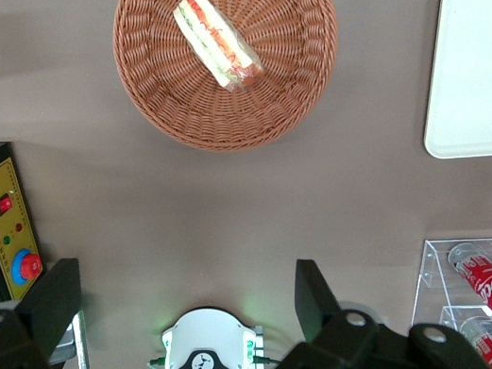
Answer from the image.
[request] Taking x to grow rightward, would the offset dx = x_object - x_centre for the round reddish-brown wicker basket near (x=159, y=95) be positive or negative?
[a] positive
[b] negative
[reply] b
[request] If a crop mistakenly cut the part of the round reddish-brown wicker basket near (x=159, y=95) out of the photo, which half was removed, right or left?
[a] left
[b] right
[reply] a
